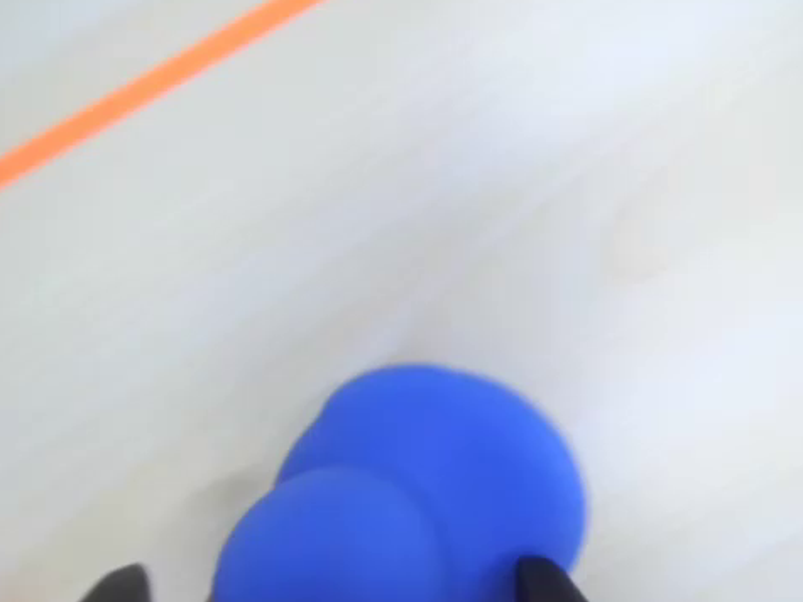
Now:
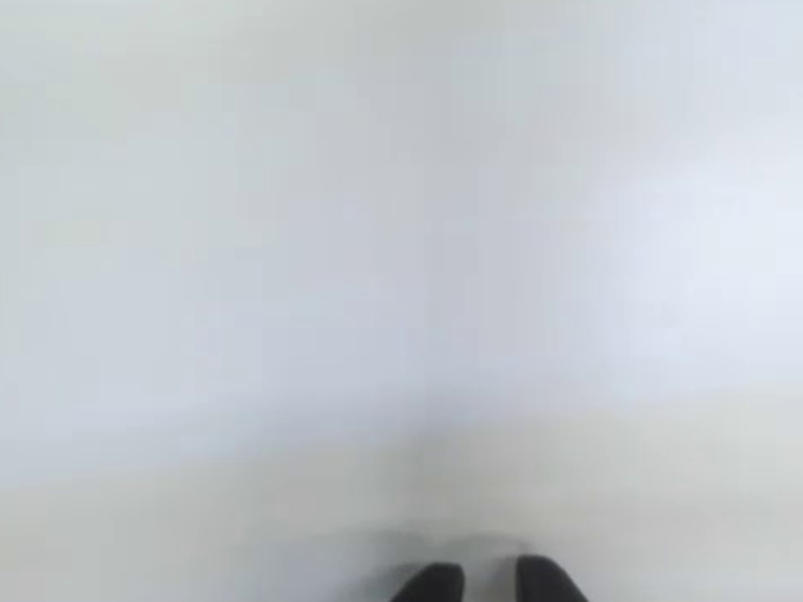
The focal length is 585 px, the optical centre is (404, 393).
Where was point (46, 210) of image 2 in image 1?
out of view
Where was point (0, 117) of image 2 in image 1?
out of view
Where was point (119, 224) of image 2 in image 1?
out of view
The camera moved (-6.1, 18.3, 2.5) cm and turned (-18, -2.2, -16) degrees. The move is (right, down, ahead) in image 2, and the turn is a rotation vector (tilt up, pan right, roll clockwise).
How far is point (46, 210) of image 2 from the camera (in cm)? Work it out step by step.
Match in image 1: out of view, so can't triangulate
Depth by eye ≈ 13.6 cm
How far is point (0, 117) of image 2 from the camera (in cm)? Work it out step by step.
Match in image 1: out of view, so can't triangulate
Depth by eye ≈ 13.8 cm
